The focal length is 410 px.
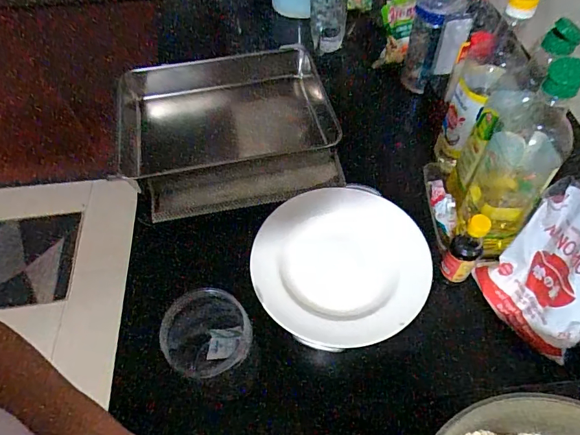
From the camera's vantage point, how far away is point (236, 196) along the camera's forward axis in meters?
0.68

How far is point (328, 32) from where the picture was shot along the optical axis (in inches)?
36.57

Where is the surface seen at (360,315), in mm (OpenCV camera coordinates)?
(82, 114, 472)

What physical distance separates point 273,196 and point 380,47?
1.519 ft

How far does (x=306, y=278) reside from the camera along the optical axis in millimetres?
501

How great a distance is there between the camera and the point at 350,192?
567 mm

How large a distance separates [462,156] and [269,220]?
1.086 ft

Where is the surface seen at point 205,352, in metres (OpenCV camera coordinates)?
(-0.115, 0.184, 0.560)

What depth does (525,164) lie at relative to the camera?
512mm

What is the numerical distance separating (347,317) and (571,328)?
0.27 meters

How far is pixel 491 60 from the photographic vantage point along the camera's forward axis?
1.893 ft

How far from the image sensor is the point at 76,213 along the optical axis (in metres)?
1.82

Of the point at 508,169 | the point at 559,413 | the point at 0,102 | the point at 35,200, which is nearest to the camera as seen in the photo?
the point at 559,413

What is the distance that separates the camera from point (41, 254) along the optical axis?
173.9 cm

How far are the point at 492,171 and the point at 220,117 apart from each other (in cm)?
56.1

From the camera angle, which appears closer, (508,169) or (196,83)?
(508,169)

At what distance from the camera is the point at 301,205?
55.6 centimetres

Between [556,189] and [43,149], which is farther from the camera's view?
[43,149]

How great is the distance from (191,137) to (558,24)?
2.197ft

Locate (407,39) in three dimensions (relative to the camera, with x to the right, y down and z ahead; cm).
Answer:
(23.6, -35.7, 81.4)

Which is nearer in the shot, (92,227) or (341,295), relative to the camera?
(341,295)

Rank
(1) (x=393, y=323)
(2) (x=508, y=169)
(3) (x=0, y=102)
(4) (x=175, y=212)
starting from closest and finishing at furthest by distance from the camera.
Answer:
1. (1) (x=393, y=323)
2. (2) (x=508, y=169)
3. (4) (x=175, y=212)
4. (3) (x=0, y=102)

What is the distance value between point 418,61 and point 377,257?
482 mm
